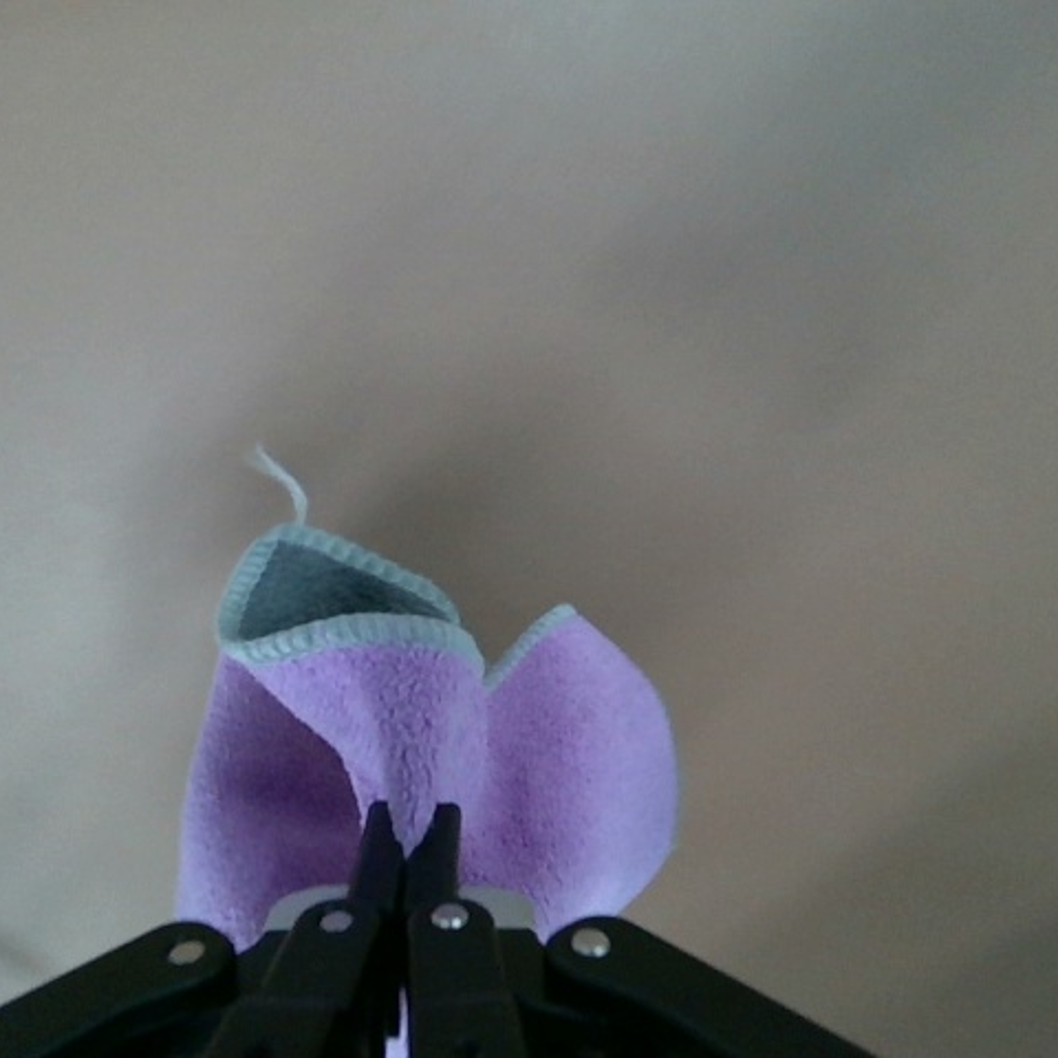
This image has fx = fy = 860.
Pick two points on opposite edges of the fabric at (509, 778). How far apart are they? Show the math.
Real size ≈ 11.0 cm
Edges: (205, 724), (676, 808)
Apparent size = √((676 - 205)² + (808 - 724)²) = 478 px
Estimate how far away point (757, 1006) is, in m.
0.096
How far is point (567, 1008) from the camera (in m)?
0.105
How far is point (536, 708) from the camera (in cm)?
18.9
